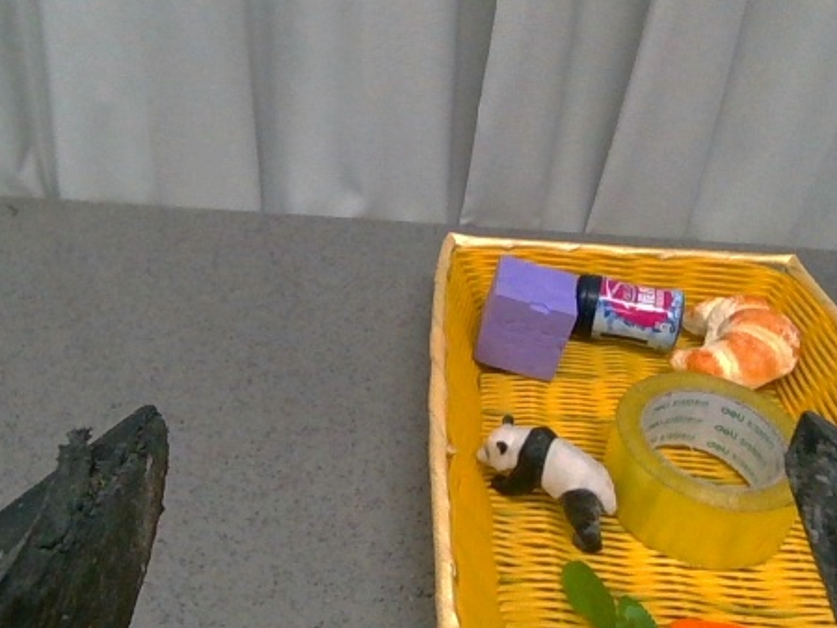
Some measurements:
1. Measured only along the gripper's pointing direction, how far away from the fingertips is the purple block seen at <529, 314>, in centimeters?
35.6 centimeters
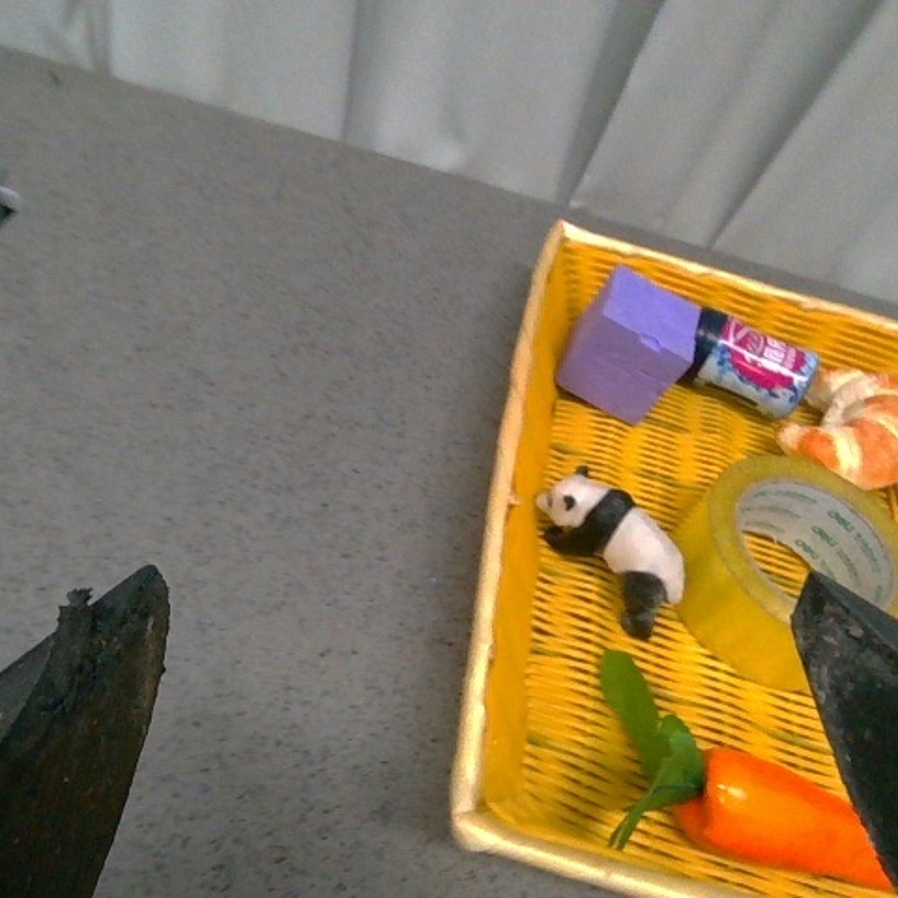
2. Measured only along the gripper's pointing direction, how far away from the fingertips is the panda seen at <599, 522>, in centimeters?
22.4 centimeters
